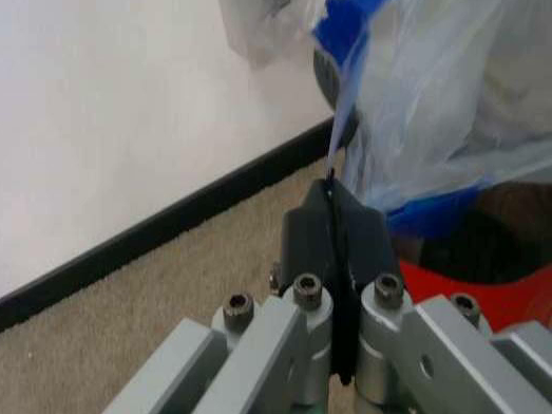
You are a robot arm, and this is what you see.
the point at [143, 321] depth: 55.0 centimetres
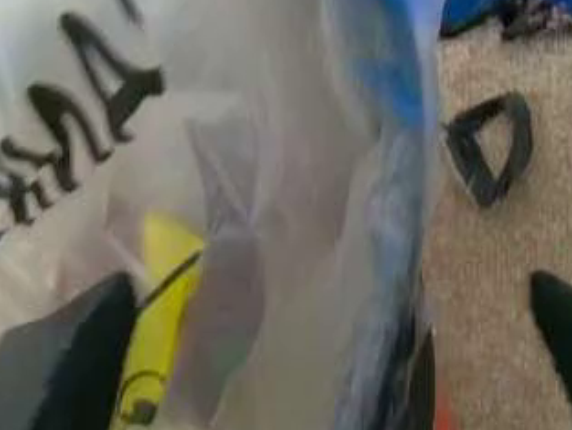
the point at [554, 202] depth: 37.8 centimetres
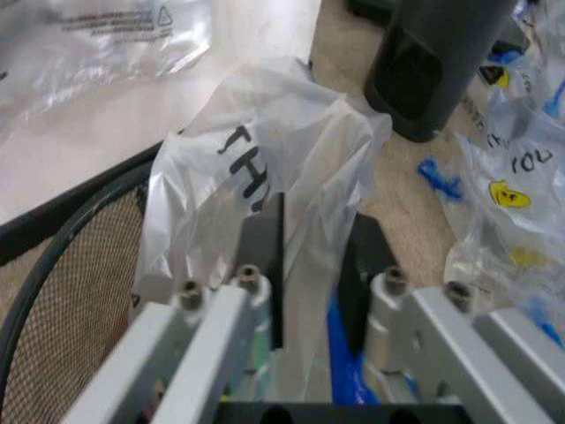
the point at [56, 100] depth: 32.7 centimetres
